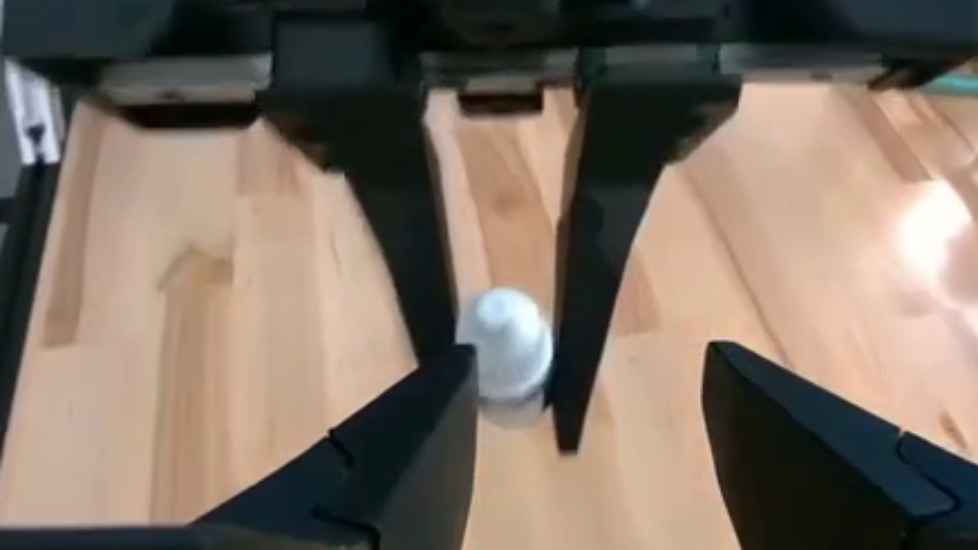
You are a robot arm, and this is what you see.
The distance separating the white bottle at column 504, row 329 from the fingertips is 2 cm.
